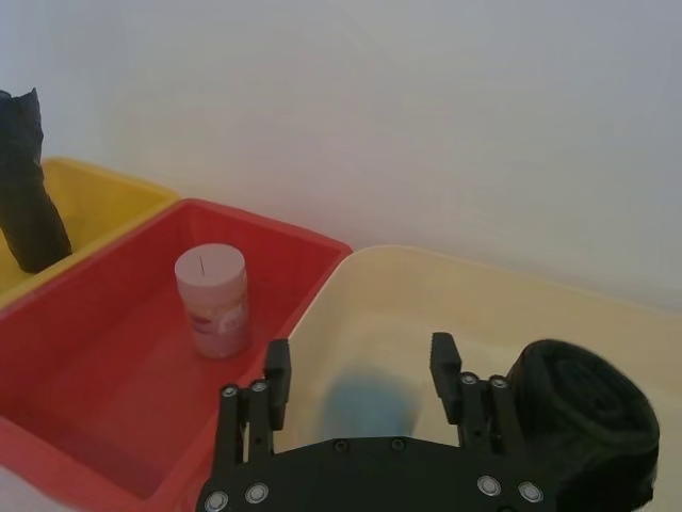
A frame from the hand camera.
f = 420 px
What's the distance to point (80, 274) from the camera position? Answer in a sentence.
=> The estimated depth of point (80, 274) from the camera is 30.6 cm.
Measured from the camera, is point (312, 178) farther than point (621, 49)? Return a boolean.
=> True
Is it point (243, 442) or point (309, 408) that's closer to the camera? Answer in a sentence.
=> In this photo, of point (243, 442) and point (309, 408), the one closer to the camera is point (243, 442).
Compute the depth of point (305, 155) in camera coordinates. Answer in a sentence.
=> In camera coordinates, point (305, 155) has a depth of 41.2 cm.
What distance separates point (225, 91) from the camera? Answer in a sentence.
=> From the viewpoint of this photo, point (225, 91) is 40.8 cm away.
